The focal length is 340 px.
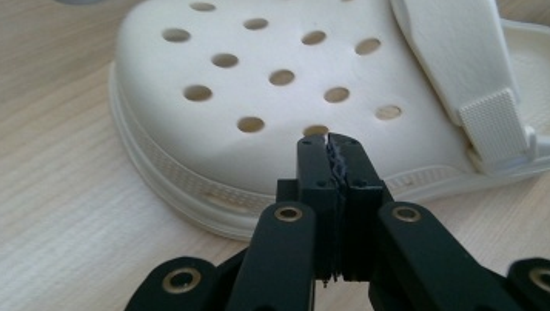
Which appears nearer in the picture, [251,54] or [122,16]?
[251,54]

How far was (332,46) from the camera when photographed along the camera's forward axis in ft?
0.463

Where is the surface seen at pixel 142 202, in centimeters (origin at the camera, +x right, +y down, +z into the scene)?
(-6.4, 2.3, 16.7)

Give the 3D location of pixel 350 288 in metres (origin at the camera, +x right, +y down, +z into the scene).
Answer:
(0.039, 0.068, 0.168)

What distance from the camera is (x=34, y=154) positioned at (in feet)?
0.545

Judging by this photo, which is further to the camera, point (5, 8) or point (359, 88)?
point (5, 8)

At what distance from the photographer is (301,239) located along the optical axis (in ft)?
0.217

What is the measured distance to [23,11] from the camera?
7.49 inches

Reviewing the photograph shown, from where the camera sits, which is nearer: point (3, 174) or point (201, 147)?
point (201, 147)

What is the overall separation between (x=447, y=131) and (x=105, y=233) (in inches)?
6.35

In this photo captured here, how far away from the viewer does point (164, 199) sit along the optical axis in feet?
0.540

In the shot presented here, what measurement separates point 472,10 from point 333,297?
0.453 feet

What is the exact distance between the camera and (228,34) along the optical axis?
0.144m

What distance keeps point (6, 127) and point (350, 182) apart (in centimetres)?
17.3

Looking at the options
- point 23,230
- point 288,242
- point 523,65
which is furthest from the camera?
point 523,65

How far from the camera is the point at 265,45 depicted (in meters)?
0.144

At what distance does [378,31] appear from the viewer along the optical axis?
0.138 m

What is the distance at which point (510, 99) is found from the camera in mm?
122

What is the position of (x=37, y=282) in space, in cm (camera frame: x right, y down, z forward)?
(-10.2, 5.5, 14.9)

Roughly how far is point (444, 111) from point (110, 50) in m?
0.177

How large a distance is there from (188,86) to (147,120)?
2.2cm

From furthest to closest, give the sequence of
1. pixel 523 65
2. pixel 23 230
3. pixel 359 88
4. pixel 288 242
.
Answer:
pixel 523 65, pixel 23 230, pixel 359 88, pixel 288 242

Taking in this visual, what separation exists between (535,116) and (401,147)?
0.117m
